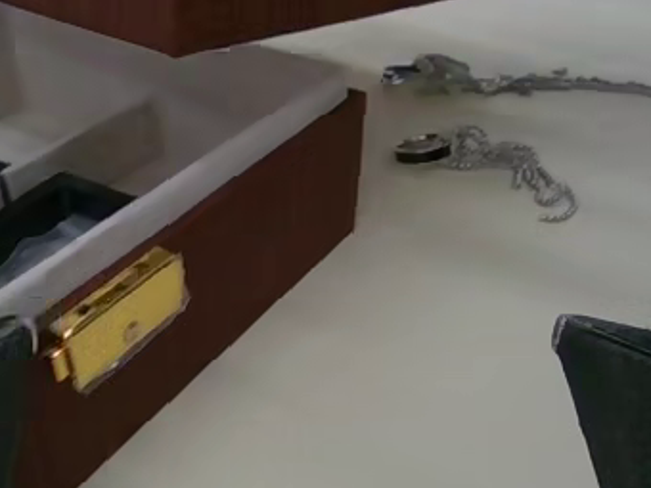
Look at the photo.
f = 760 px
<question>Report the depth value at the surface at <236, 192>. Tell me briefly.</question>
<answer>Roughly 18.4 cm.</answer>
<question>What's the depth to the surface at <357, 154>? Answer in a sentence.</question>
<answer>The camera is 24.0 cm from the surface at <357, 154>.</answer>
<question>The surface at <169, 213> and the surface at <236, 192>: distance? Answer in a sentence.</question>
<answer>It's about 2.3 cm.</answer>
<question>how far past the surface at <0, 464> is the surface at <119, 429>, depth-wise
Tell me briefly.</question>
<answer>Close to 9.3 cm.</answer>
